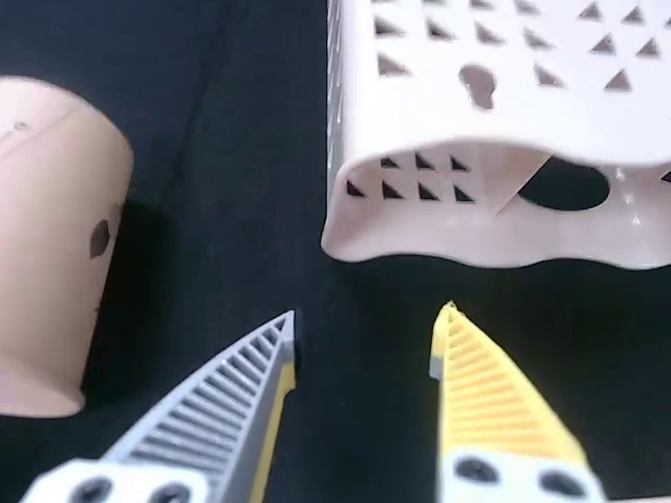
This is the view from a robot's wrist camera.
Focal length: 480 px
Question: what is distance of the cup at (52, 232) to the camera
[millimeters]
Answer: Close to 124 mm.

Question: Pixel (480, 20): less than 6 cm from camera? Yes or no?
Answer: No

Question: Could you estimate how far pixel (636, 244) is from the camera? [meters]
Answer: Somewhere near 0.198 m.

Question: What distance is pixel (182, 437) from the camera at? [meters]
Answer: Roughly 0.085 m from the viewpoint.

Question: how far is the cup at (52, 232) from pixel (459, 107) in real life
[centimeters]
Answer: Best guess: 11.2 cm.

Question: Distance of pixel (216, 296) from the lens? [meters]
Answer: Maybe 0.173 m.

